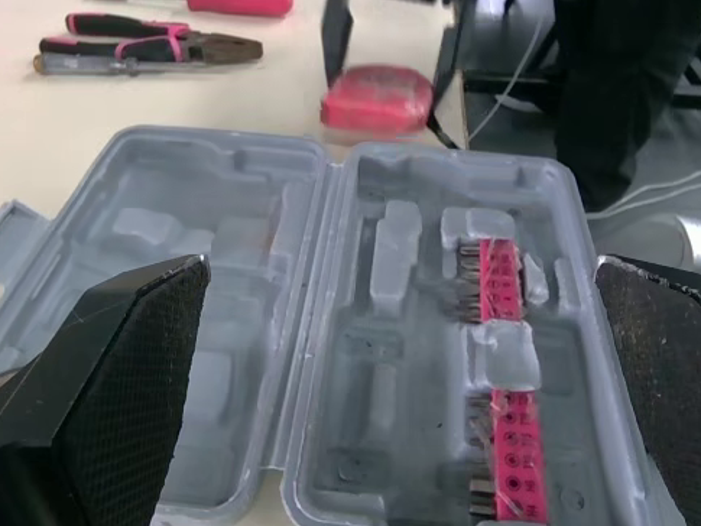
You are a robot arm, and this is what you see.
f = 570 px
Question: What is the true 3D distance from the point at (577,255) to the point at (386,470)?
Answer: The 3D distance between the point at (577,255) and the point at (386,470) comes to 132 millimetres.

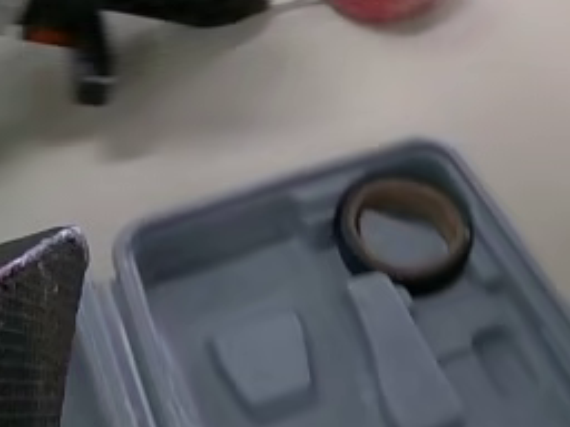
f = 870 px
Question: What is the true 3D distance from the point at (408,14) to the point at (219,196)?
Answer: The 3D distance between the point at (408,14) and the point at (219,196) comes to 139 millimetres.

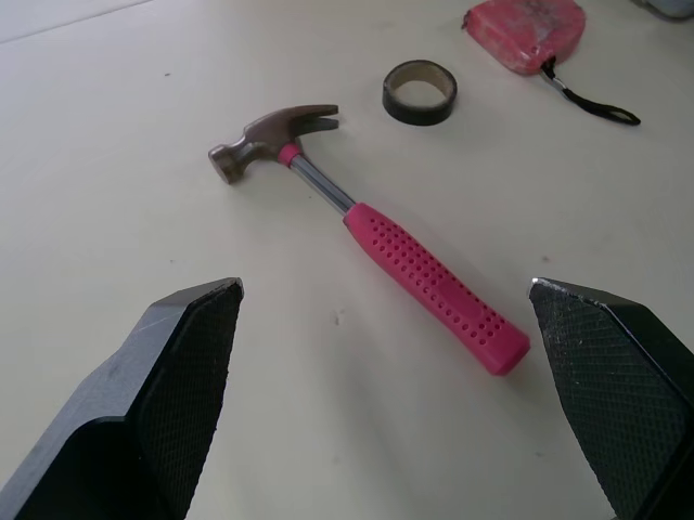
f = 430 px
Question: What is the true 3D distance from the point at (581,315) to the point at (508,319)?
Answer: The 3D distance between the point at (581,315) and the point at (508,319) comes to 114 millimetres.

